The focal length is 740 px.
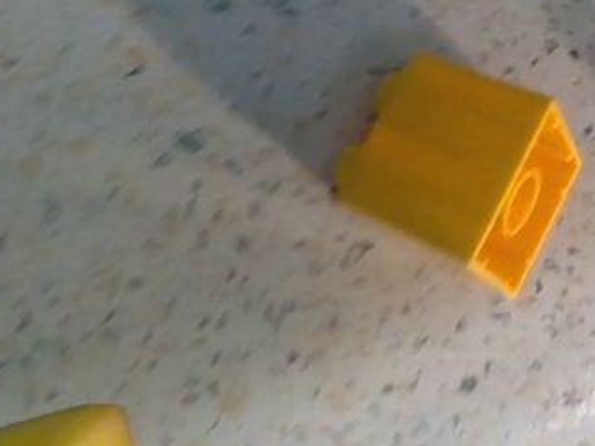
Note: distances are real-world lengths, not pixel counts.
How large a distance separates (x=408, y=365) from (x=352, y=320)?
0.015 meters

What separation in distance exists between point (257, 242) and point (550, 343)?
0.216 feet

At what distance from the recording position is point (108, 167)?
0.140 meters

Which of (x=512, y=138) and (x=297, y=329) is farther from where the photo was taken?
(x=297, y=329)

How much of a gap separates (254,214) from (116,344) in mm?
34

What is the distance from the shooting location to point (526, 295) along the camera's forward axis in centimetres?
15.2

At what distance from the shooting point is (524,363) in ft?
0.501

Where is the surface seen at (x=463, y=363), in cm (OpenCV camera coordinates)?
(3.4, 2.9, 15.1)

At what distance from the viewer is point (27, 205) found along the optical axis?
138 millimetres

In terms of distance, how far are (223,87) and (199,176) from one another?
0.017m

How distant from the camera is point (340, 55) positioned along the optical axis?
0.471ft

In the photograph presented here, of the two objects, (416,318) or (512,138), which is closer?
(512,138)

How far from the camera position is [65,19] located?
13.7cm

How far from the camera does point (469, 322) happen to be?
150 millimetres

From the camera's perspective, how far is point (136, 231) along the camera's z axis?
0.141 meters

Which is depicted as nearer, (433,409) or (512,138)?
(512,138)

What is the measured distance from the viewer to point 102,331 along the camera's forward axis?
0.464ft

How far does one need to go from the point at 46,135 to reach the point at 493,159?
79mm

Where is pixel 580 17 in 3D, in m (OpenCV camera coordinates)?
(0.061, -0.044, 0.149)

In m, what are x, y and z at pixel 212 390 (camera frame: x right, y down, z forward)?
(-0.016, 0.031, 0.145)

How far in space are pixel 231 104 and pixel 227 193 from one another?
0.017 meters
